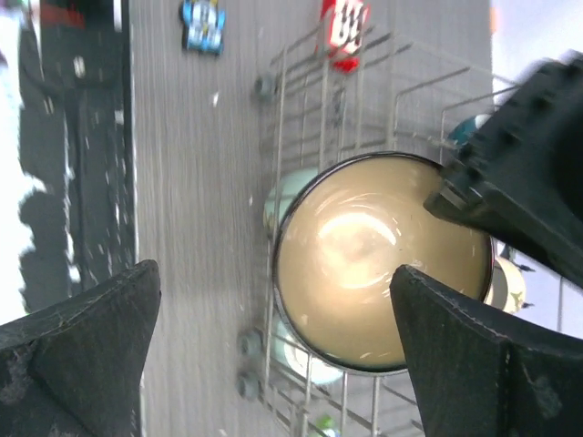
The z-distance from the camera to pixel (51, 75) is 40.1 cm.
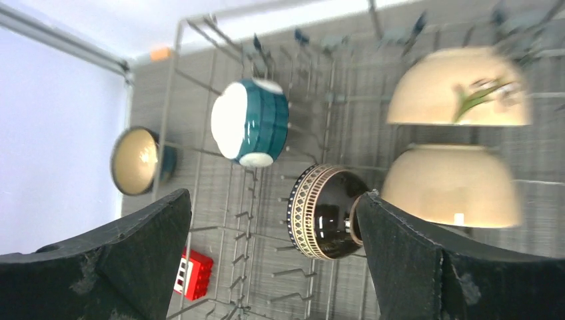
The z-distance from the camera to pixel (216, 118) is 35.6 cm.
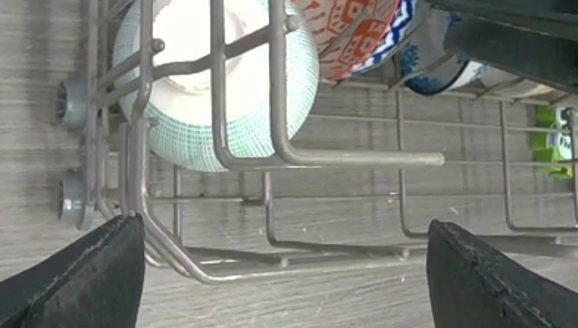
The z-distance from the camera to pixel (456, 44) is 32.6 cm.
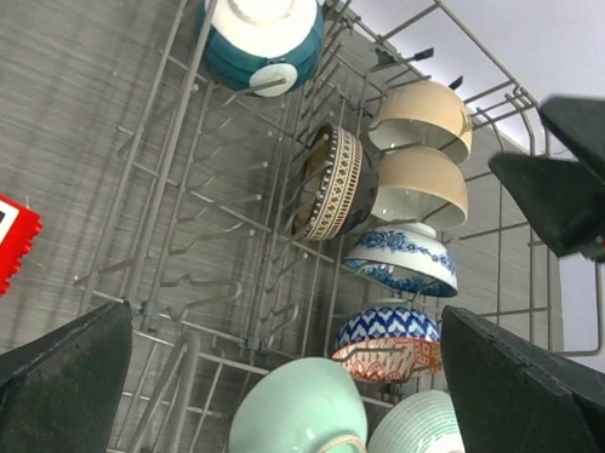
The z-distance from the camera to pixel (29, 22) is 42.7 cm.
